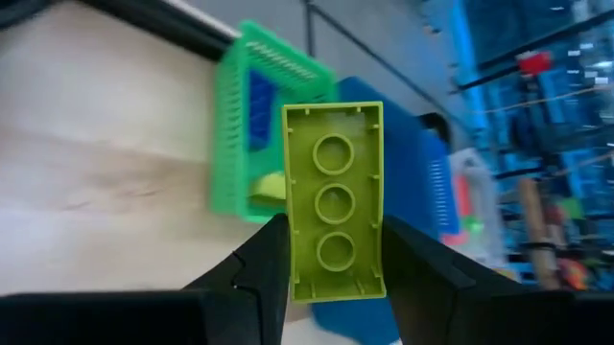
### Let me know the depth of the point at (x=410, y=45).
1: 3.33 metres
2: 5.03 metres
1

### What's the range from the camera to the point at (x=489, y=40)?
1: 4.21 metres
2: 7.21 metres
1

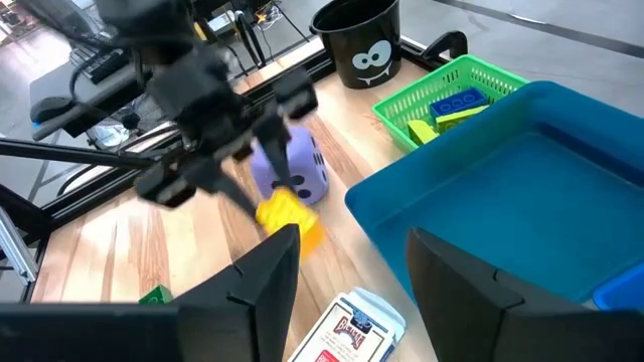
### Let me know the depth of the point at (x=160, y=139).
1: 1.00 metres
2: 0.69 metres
2

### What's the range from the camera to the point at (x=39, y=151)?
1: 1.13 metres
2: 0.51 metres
2

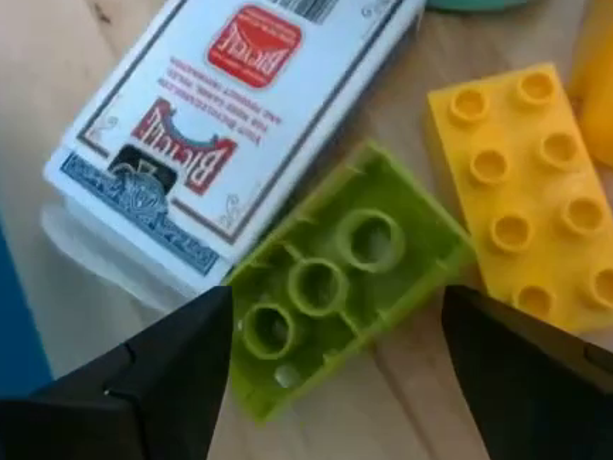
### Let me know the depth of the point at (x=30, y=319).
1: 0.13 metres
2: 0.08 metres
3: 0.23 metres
1

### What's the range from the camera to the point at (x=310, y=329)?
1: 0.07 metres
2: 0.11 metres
2

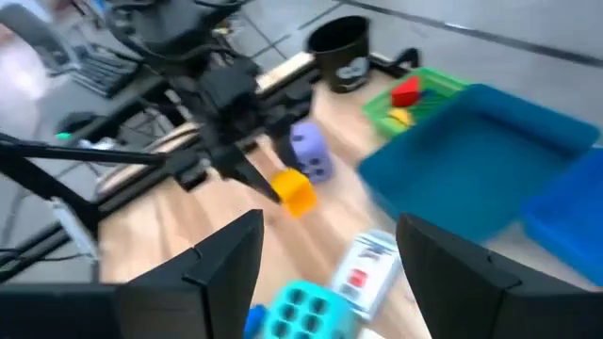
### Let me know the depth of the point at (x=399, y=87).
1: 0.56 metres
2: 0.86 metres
1

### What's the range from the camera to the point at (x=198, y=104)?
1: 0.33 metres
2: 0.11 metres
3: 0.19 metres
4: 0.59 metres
1

